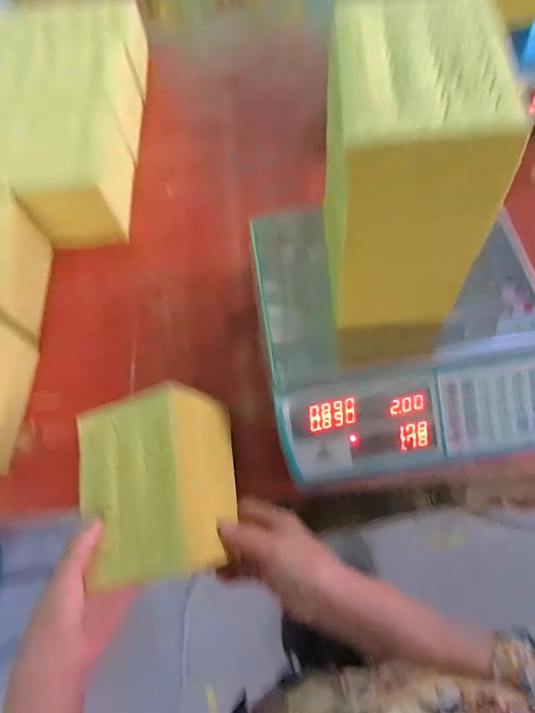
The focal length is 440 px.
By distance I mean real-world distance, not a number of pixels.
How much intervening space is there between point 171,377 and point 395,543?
92.2 centimetres

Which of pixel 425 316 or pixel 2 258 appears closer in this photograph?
pixel 425 316

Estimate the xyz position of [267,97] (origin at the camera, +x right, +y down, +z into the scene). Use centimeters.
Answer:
(0.1, -45.5, 77.8)

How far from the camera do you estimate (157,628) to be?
45.56 inches

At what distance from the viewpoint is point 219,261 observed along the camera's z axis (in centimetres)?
64.9

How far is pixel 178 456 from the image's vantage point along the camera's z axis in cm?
39.9

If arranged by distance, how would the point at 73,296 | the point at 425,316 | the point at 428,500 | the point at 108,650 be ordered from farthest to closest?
the point at 108,650
the point at 428,500
the point at 73,296
the point at 425,316

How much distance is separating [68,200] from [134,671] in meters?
1.123

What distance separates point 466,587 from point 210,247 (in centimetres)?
111.5

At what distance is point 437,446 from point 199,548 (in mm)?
261

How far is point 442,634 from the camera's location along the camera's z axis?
35.2 cm

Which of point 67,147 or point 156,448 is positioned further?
point 67,147

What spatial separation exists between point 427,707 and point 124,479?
0.944 ft

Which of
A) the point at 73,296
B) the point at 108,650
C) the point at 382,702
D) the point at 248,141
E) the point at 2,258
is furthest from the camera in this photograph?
the point at 108,650

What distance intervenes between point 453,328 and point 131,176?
552 mm

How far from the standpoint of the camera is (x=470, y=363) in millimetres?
446

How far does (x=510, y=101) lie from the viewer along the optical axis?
27.8 cm

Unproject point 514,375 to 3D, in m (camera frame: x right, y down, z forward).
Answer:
(0.258, 0.020, 0.447)

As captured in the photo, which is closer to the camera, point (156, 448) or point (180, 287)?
point (156, 448)

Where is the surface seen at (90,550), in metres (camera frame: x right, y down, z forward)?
(-0.156, 0.171, 0.391)

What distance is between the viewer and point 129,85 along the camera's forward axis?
0.749m

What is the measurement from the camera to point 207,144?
0.740 meters

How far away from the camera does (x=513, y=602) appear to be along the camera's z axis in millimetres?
1110
